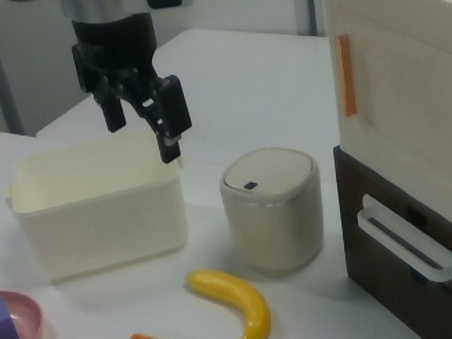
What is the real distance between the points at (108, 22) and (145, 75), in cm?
6.2
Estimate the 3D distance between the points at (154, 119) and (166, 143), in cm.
3.0
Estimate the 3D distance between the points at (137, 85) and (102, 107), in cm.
9.7
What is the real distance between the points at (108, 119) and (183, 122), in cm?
12.1
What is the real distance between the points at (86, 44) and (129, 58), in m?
0.04
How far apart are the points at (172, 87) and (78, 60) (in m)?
0.14
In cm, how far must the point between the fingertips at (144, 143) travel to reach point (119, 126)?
4.4
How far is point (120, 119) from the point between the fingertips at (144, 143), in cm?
4.6
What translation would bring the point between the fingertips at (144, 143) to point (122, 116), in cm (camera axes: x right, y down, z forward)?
-2.8, -3.1, 2.0
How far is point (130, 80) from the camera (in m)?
0.83
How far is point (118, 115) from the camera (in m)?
0.93
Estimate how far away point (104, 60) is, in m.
0.80
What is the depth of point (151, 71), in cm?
82.8
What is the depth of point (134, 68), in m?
0.81
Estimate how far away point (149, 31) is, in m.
0.81
